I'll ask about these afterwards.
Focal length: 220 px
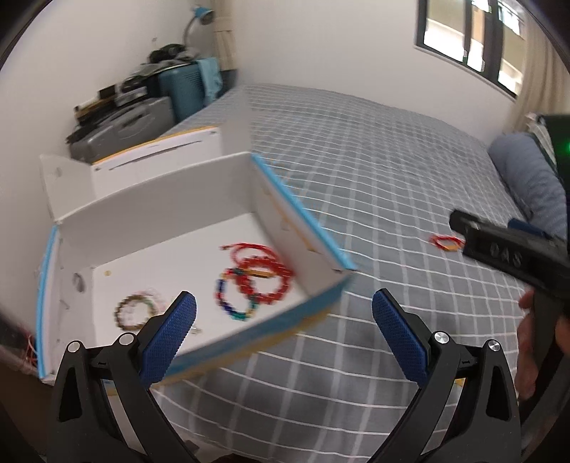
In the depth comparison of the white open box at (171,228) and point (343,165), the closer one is the white open box at (171,228).
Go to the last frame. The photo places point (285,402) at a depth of 19 centimeters.
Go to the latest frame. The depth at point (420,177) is 55 centimeters.
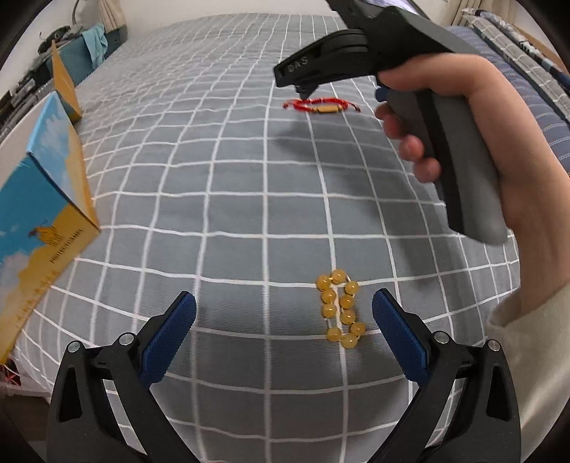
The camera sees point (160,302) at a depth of 14 centimeters.
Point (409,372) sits 6 centimeters from the camera.
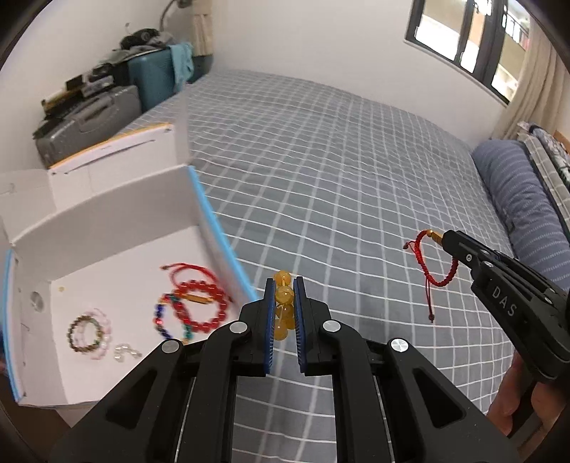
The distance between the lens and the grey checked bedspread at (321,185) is 47 centimeters.
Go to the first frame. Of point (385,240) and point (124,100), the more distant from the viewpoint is point (124,100).
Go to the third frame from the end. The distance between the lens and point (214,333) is 24 centimeters.
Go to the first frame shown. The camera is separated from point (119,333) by 22 centimeters.
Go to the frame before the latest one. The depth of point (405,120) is 12 centimeters.
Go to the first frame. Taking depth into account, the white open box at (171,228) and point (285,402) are 30 centimeters apart.
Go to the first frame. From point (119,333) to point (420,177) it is 79 centimeters.
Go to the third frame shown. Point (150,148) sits 40 centimeters from the camera.
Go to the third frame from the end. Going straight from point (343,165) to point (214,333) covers 50 centimeters.
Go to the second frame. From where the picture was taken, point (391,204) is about 19 centimeters away.
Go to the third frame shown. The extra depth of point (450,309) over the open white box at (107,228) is 6 centimeters.
